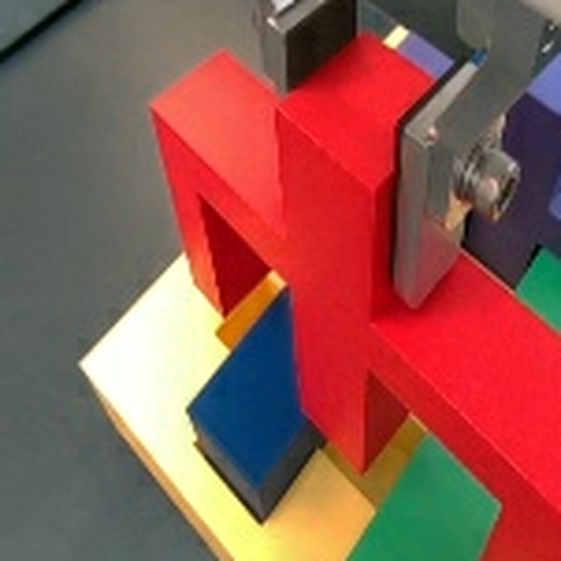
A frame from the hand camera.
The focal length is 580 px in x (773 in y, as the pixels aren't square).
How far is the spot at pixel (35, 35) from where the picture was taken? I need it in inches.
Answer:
17.7 inches
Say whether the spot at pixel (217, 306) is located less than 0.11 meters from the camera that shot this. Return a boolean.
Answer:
false
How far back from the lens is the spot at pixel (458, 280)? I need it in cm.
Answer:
15.1 centimeters
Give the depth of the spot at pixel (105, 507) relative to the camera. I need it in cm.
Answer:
28.6 centimeters
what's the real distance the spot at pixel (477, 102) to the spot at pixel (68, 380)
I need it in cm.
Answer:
26.5 centimeters
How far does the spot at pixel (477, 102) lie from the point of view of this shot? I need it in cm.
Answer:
11.1 centimeters
